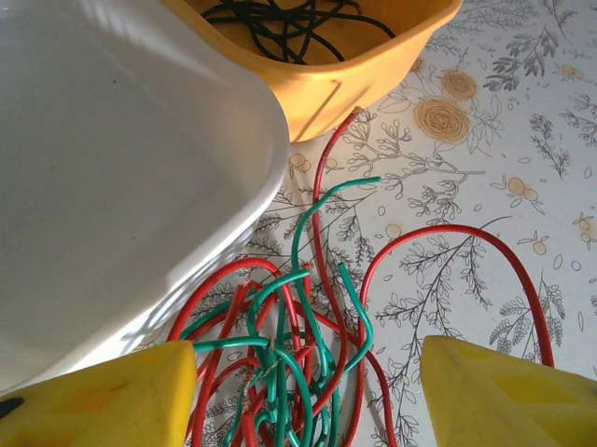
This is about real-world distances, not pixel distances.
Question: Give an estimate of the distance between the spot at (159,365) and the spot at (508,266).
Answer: about 194 mm

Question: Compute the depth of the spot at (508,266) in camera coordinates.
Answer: about 204 mm

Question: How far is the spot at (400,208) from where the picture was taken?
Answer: about 211 mm

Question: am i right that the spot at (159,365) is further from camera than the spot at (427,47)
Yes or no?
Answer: no

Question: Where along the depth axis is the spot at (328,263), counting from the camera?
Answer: about 191 mm

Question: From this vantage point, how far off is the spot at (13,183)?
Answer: about 184 mm

